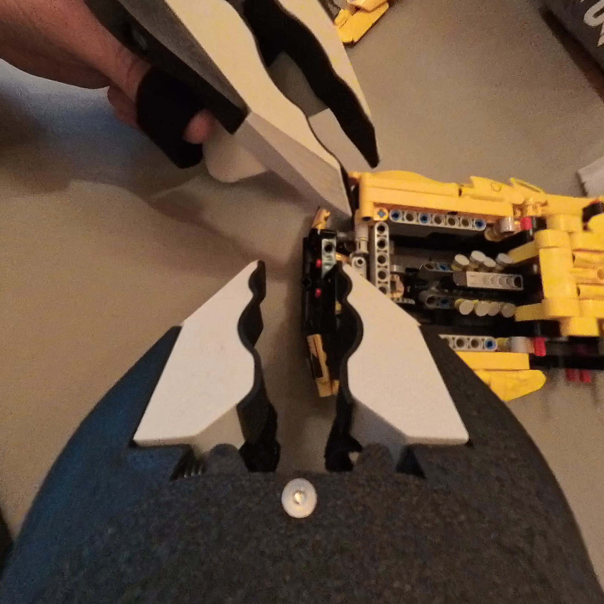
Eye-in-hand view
Which has the lower depth value, pixel (334, 274) or pixel (485, 30)? Pixel (334, 274).
Range to pixel (124, 259)? Roughly 0.18 m.
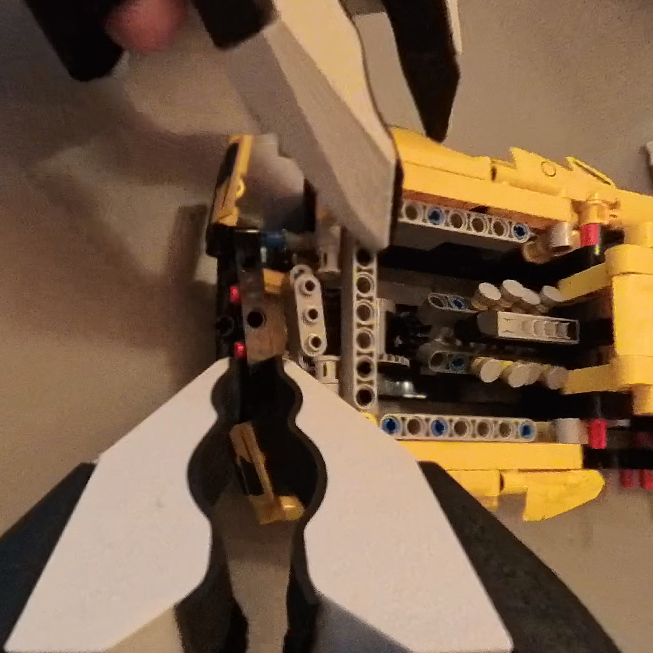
Which has the lower depth value, pixel (104, 578) or pixel (302, 493)? Pixel (104, 578).
Range to pixel (257, 156)? Roughly 0.20 m.
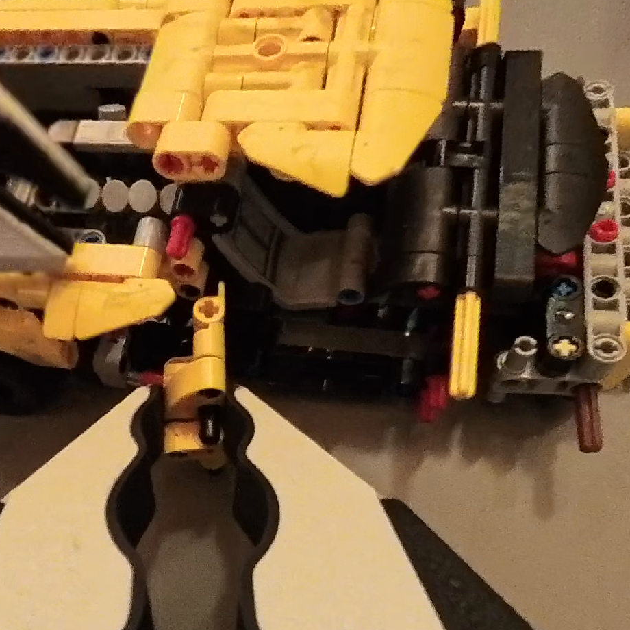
Which has the lower depth value, pixel (463, 452) or pixel (203, 417)? Pixel (203, 417).
Range to pixel (496, 140)? Roughly 0.15 m.
